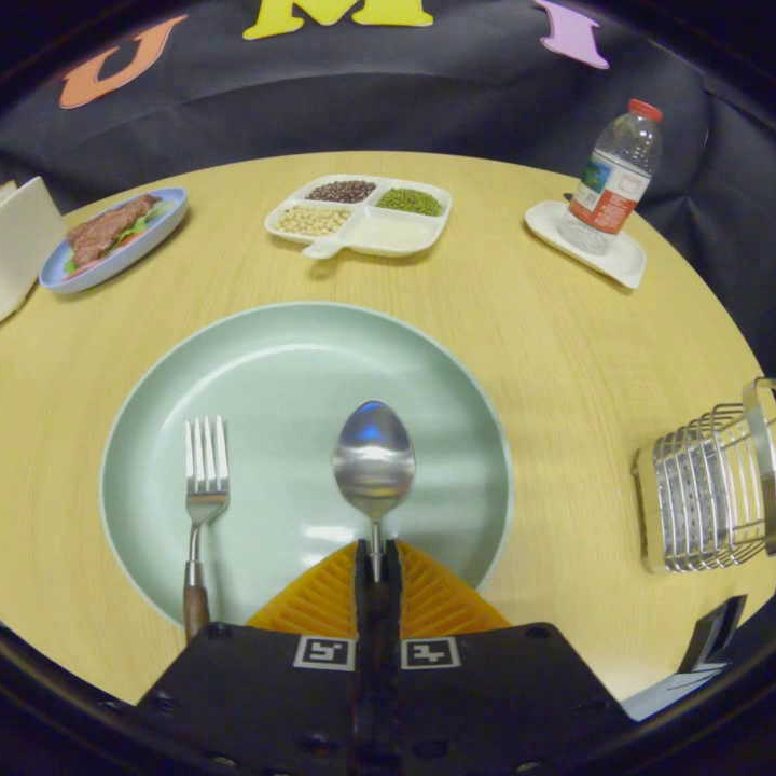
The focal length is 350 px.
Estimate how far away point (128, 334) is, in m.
0.20
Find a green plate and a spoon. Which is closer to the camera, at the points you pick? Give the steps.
Green plate: pixel (445, 377), depth ≈ 17.6 cm
Spoon: pixel (374, 461), depth ≈ 15.4 cm
Comparison: 15.4 < 17.6
Answer: spoon
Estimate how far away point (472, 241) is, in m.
0.29
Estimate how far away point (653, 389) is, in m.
0.20
